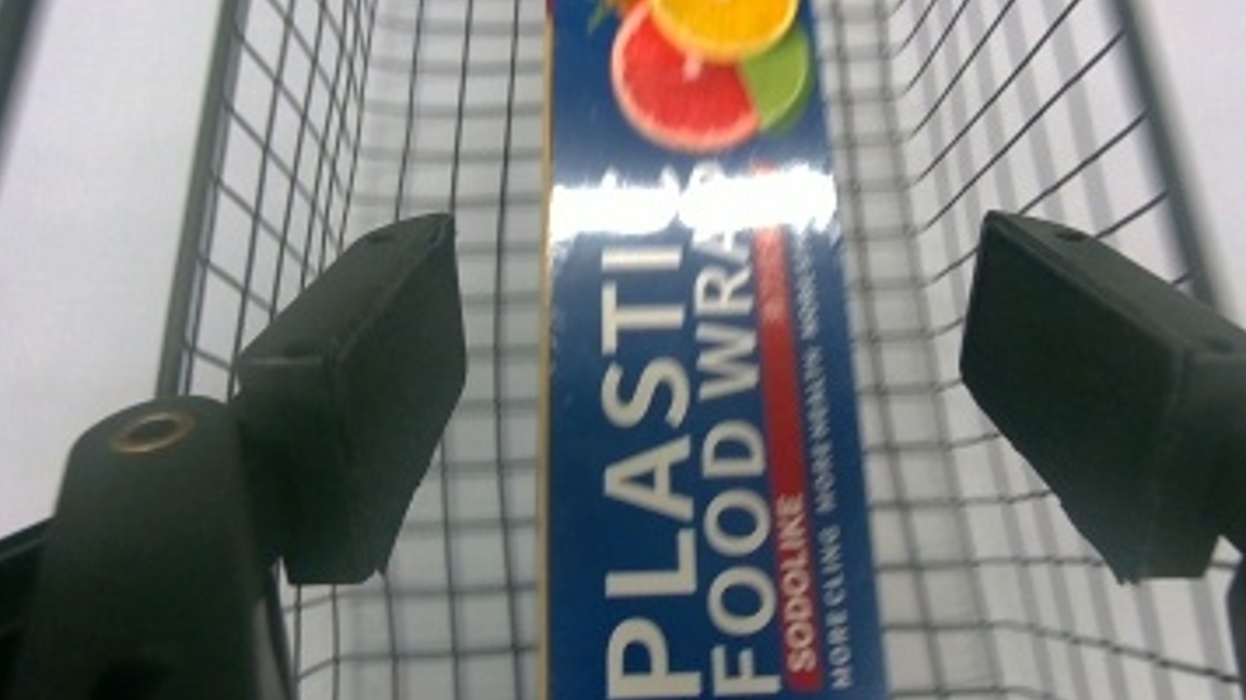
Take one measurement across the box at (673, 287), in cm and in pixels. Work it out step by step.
Real size ≈ 4.9 cm
Edges: (547, 287), (841, 287)
Size in the image = 841 − 547 = 294 px
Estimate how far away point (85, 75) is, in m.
0.202
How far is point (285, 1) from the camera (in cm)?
21.1
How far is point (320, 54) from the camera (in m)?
0.206
